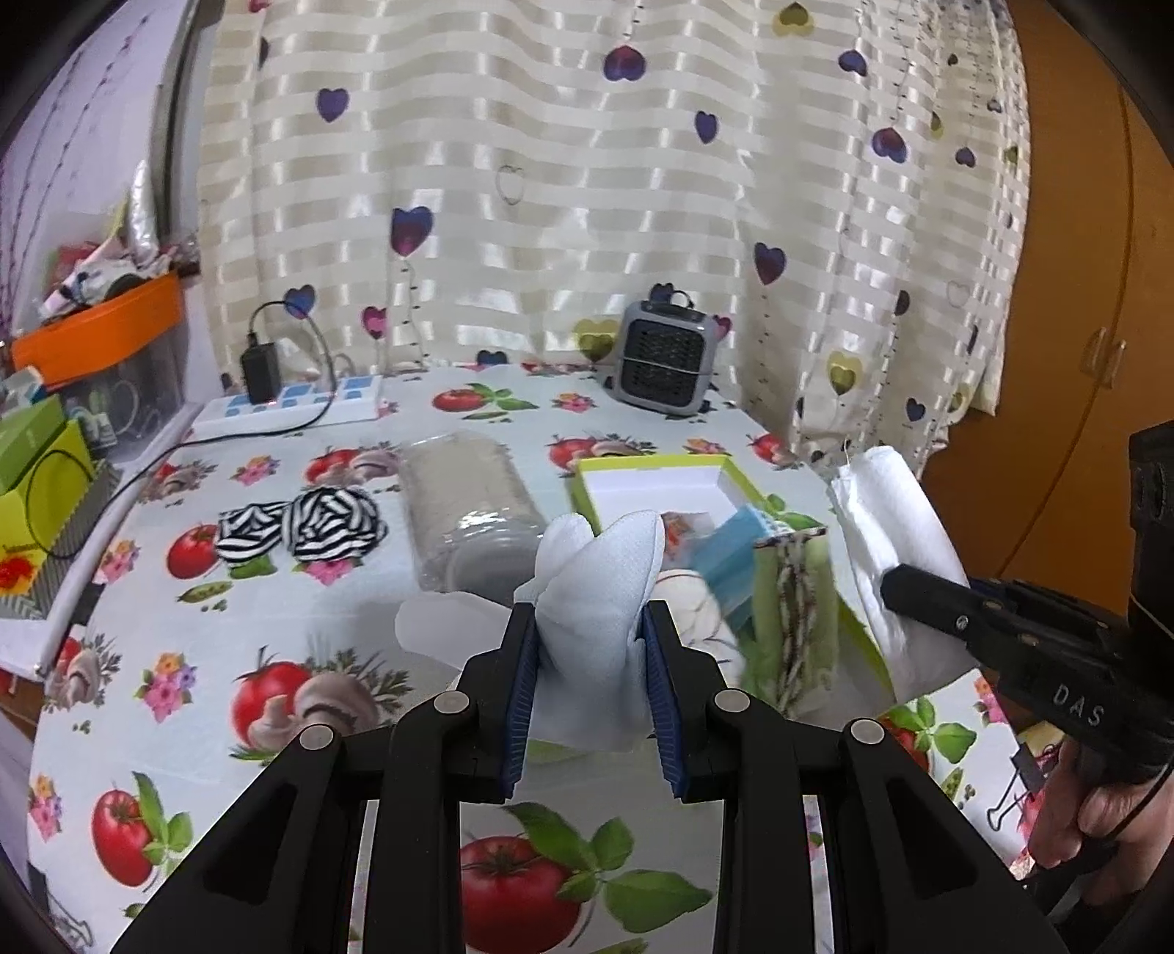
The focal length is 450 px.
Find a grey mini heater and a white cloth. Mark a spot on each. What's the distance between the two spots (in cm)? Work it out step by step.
Grey mini heater: at (666, 343), depth ≈ 50.6 cm
White cloth: at (890, 525), depth ≈ 15.0 cm
Offset in the image plane ≈ 19.6 cm
Depth offset = 50.6 − 15.0 = 35.6 cm
Total distance = √(offset in the image plane² + depth offset²) = √(19.6² + 35.6²) = 40.6 cm
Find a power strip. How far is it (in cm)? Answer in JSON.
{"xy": [356, 398], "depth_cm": 46.2}
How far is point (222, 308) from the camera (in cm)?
43.8
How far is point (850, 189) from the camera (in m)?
0.429
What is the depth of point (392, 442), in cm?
44.0
